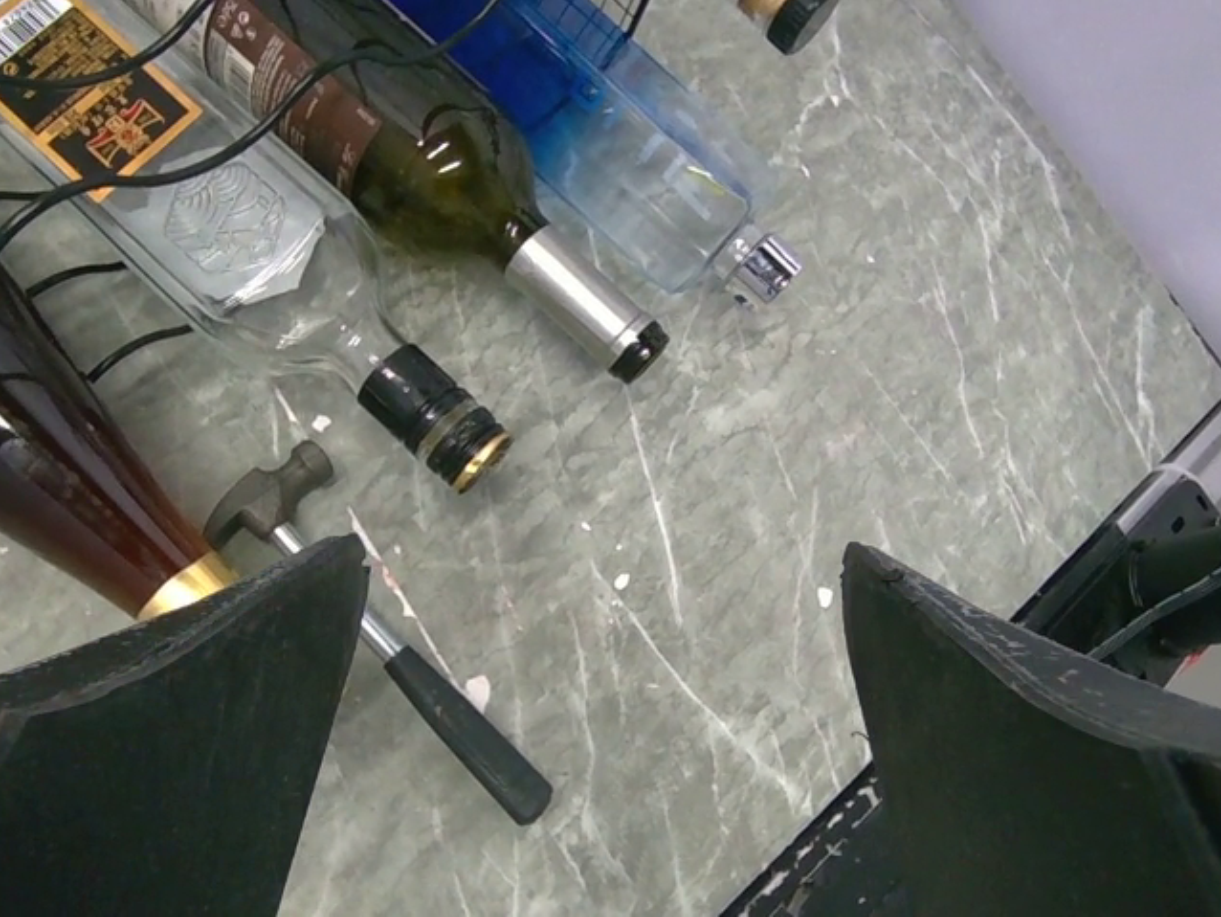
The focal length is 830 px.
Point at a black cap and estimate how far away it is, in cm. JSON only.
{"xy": [640, 357], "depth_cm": 33.3}
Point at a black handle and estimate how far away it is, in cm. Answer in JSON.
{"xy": [515, 783], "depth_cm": 30.8}
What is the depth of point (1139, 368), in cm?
57.3
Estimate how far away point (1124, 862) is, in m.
0.065
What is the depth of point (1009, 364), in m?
0.519
